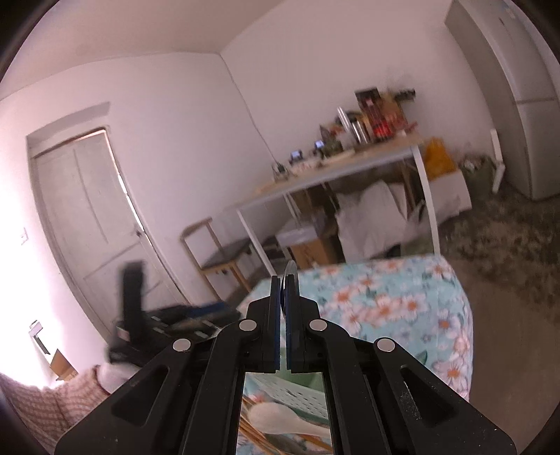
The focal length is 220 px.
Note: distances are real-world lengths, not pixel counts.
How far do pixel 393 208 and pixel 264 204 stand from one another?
4.353ft

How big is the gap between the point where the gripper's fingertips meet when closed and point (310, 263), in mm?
1330

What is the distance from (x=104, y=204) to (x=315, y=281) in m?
1.643

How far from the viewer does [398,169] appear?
160.2 centimetres

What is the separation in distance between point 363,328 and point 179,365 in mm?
331

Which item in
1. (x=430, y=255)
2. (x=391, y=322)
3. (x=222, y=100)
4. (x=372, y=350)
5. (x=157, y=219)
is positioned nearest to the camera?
(x=372, y=350)

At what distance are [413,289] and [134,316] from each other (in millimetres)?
413

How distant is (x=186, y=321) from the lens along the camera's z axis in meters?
0.179

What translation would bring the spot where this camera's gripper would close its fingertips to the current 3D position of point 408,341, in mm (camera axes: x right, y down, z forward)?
(178, 124, 114)

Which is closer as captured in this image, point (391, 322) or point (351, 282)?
point (391, 322)

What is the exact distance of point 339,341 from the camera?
6.7 centimetres

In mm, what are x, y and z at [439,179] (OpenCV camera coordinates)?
(1101, -363, 1220)

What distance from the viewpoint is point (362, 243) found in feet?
4.542

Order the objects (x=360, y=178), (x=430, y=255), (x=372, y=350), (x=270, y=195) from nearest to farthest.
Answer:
1. (x=372, y=350)
2. (x=430, y=255)
3. (x=270, y=195)
4. (x=360, y=178)

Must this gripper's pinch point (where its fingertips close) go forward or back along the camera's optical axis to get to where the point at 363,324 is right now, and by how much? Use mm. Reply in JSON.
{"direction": "forward", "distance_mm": 195}

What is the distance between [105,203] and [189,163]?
800 mm

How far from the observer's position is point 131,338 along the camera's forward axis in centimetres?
15.5

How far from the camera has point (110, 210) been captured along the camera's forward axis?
4.102 feet

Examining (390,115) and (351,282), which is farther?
(390,115)

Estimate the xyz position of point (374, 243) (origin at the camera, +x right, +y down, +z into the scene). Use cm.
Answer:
(60.3, 8.7, 136.8)

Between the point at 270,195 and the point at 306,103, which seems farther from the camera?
the point at 306,103

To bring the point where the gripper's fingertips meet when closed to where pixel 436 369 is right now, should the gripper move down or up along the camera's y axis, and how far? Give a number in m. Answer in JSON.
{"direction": "down", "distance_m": 0.140}

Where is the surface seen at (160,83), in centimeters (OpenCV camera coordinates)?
(-118.6, -140.9, 145.8)

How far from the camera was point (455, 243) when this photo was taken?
994mm

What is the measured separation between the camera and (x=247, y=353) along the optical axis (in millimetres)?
69

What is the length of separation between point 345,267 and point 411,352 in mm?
279

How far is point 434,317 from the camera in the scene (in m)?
0.254
